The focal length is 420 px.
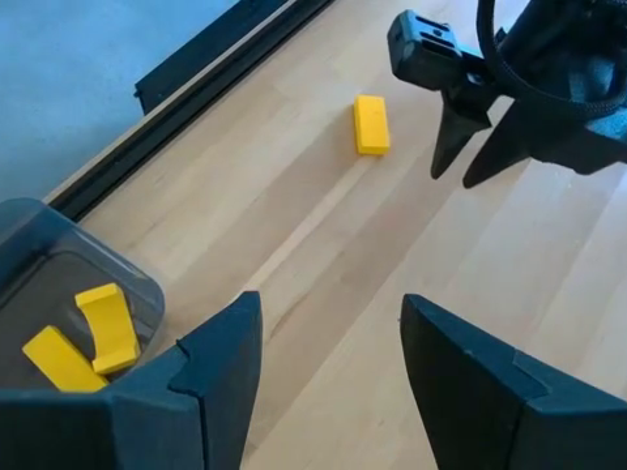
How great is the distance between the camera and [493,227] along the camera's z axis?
432 mm

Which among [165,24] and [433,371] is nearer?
[433,371]

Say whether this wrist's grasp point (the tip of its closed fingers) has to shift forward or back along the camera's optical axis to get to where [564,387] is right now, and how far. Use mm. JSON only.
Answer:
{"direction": "back", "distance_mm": 48}

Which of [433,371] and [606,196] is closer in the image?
[433,371]

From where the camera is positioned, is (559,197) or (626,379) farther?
(559,197)

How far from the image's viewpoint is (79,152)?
1218 millimetres

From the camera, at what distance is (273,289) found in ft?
1.219

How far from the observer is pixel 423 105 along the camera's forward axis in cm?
46.8

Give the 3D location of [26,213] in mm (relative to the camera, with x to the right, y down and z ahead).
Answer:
(-201, -15, 286)

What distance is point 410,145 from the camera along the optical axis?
1.466ft

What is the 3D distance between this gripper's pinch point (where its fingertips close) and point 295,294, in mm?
267

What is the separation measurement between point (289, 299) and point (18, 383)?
0.720ft

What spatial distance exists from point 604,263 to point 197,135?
0.430 meters

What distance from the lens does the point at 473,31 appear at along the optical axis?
0.515m

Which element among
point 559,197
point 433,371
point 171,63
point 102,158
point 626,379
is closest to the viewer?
point 433,371

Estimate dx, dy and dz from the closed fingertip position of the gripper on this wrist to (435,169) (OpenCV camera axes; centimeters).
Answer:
(8.7, -7.0, 21.4)

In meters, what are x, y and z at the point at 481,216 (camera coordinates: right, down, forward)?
(0.169, -0.019, 0.435)

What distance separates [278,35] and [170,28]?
120.0 centimetres

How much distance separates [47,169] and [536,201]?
1250 millimetres

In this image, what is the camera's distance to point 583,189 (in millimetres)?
469

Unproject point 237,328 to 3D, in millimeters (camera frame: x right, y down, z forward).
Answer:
(-15, 18, 82)

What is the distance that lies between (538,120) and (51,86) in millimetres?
1471

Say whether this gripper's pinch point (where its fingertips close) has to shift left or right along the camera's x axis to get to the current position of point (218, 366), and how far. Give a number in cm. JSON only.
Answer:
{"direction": "left", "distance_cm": 2.0}

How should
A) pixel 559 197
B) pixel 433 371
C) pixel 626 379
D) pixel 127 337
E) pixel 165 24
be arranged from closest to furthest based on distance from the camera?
pixel 433 371, pixel 127 337, pixel 626 379, pixel 559 197, pixel 165 24

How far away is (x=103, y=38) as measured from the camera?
1.382 m

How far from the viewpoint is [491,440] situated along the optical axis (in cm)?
6.6
